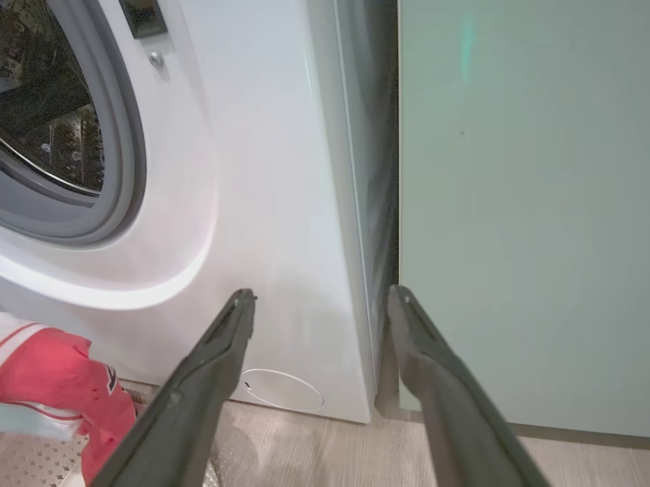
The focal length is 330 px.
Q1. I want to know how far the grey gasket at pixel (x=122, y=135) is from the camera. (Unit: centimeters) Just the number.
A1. 23.3

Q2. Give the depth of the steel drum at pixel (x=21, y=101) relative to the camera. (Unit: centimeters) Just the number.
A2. 45.2

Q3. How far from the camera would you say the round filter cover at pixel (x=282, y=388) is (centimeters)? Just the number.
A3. 41.3

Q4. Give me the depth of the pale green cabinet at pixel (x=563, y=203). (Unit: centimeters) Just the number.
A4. 18.5

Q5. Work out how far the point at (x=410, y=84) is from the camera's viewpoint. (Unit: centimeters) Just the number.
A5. 16.2

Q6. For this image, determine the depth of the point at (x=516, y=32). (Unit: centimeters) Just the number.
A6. 14.0

